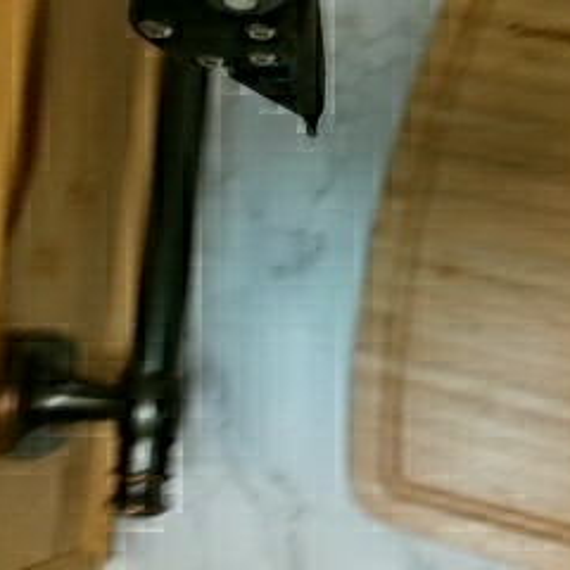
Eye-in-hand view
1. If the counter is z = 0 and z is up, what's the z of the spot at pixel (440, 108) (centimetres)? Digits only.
1.6
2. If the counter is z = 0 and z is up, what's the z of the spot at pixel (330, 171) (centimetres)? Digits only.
0.0
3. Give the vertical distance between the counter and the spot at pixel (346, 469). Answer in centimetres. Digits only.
0.0
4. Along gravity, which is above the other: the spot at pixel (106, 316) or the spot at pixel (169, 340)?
spot at pixel (169, 340)
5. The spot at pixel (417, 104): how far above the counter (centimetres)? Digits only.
1.7
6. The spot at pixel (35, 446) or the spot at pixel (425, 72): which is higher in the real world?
spot at pixel (35, 446)
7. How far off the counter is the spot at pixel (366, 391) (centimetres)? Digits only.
1.6
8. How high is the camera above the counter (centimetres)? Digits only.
36.8
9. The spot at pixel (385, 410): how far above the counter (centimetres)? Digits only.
1.6
